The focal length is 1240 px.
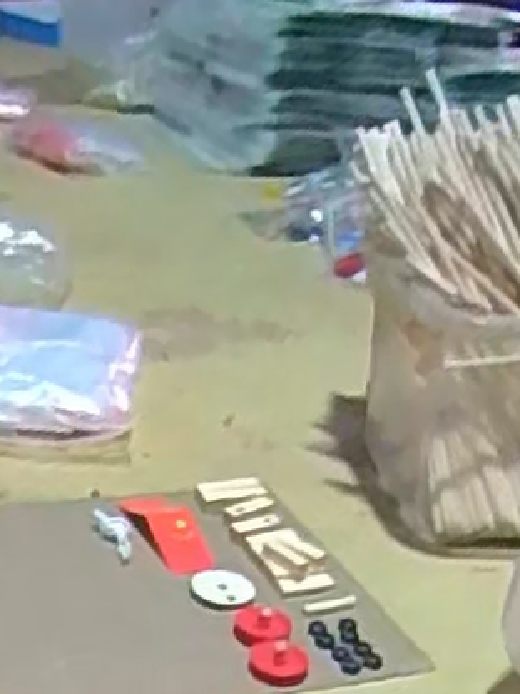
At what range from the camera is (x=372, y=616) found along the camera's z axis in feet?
2.184

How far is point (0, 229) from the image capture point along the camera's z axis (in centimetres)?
122.7

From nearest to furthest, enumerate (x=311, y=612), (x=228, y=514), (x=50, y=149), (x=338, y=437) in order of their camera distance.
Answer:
(x=311, y=612) → (x=228, y=514) → (x=338, y=437) → (x=50, y=149)

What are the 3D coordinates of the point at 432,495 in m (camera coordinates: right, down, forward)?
(0.107, 0.093, 0.777)

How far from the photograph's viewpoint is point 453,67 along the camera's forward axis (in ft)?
6.228

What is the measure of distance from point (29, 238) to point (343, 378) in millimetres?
383

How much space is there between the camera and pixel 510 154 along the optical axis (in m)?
0.845

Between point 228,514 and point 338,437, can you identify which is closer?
point 228,514

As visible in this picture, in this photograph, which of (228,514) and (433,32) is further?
(433,32)

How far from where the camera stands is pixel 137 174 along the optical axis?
1.741 metres

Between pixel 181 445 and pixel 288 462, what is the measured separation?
7.8cm

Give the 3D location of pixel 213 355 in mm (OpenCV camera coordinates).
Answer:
(-39, 8, 1040)

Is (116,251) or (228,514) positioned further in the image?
(116,251)

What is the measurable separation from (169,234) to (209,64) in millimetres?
640

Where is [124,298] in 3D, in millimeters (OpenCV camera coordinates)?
(-132, -46, 1221)

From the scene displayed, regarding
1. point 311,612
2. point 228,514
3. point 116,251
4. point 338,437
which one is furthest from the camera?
point 116,251

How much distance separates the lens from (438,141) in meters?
0.820

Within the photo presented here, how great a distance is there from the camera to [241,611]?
2.135 ft

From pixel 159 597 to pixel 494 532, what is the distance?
218 mm

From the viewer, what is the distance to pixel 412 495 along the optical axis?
796 millimetres

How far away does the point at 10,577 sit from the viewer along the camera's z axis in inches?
26.65

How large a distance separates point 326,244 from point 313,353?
36.0 centimetres

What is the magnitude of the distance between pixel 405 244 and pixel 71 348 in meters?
0.297
